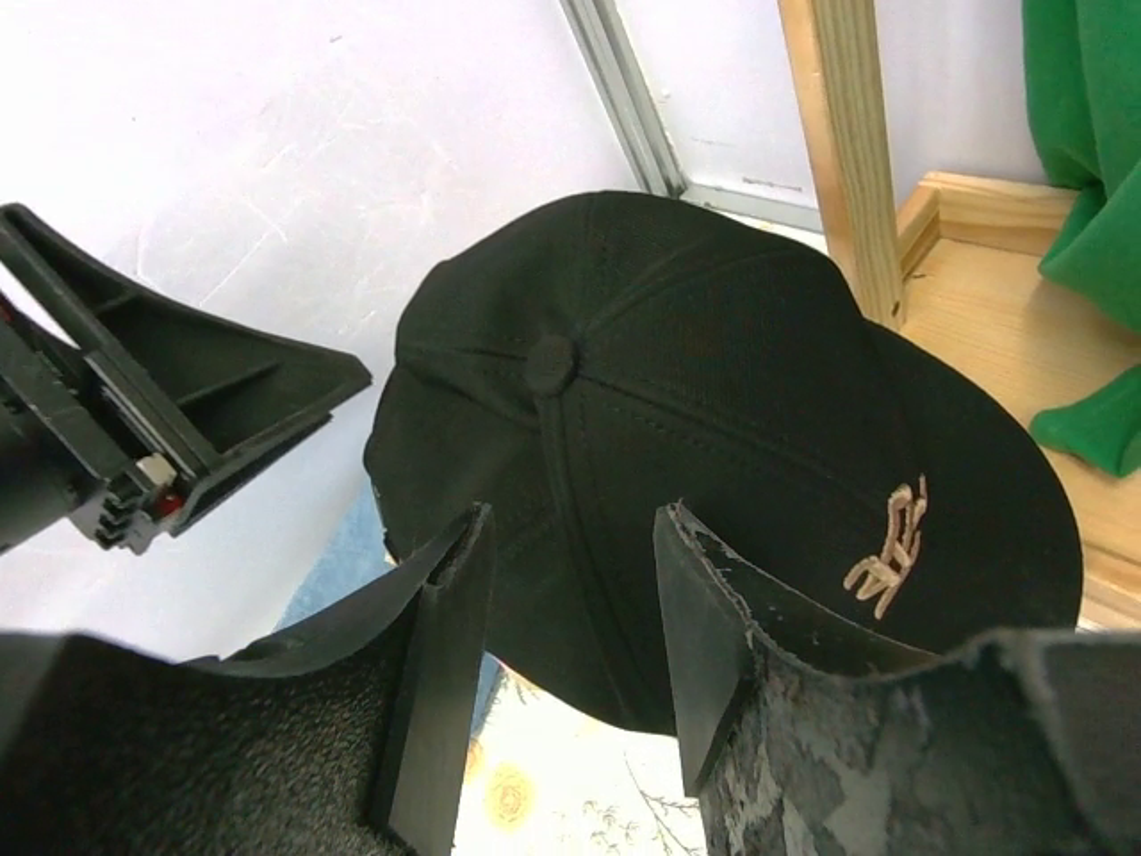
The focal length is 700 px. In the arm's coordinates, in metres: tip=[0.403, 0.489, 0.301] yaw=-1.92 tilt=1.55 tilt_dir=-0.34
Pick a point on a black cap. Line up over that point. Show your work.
Black cap: pixel (714, 395)
Where the gripper would land: (643, 604)
Gap right in the image ≈ 0.031 m
Gap up in the image ≈ 0.038 m
Image right, in the arm's axes = (cos(yaw), sin(yaw)) = (cos(-1.92), sin(-1.92)) = (-0.342, -0.940)
Image up, in the arm's axes = (-sin(yaw), cos(yaw)) = (0.940, -0.342)
Move = gap right × image right + gap up × image up = 0.031 × (-0.342, -0.940) + 0.038 × (0.940, -0.342) = (0.025, -0.042) m
New position = tip + move = (0.403, 0.489) + (0.025, -0.042) = (0.428, 0.447) m
Distance to move = √(0.025² + (-0.042)²) = 0.049 m
Lined up to begin with (within 0.02 m)? 0.049 ≥ 0.02, so no
